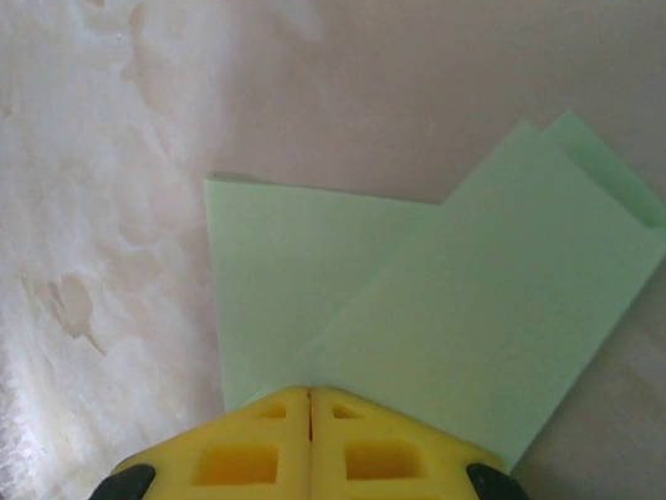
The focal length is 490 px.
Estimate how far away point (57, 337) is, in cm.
19.8
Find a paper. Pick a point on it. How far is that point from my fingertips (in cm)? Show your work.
Where the fingertips would meet: at (309, 412), depth ≈ 9.3 cm
Paper: at (470, 328), depth ≈ 6.7 cm
Forward = object depth − fingertip depth = 6.7 − 9.3 = -2.6 cm
Right of the fingertips ≈ 2.2 cm
Down from the fingertips ≈ -2.1 cm
Straight-line distance = √(forward² + right² + down²) = √((-2.6)² + 2.2² + (-2.1)²) = 4.0 cm
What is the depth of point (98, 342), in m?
0.167
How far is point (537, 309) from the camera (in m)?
0.060
